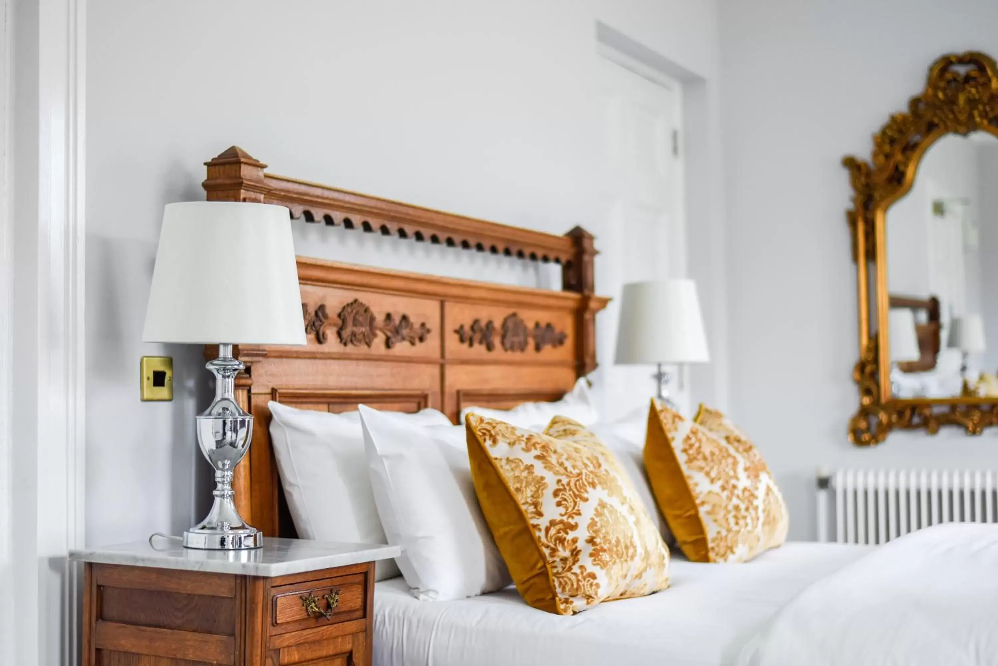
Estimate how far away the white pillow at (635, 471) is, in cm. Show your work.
Opposite edges: (594, 424), (673, 545)
Actual span ≈ 38.3 cm
Apparent span = √((673 − 594)² + (545 − 424)²) = 145 px
Focal length ≈ 1090 px
Depth = focal length × actual span / apparent span = 1090 × 38.3 / 145 = 287.9 cm
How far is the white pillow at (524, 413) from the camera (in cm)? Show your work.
Opposite edges: (460, 421), (591, 387)
Actual span ≈ 38.9 cm
Apparent span = √((591 − 460)² + (421 − 387)²) = 135 px
Depth = focal length × actual span / apparent span = 1090 × 38.9 / 135 = 314.1 cm
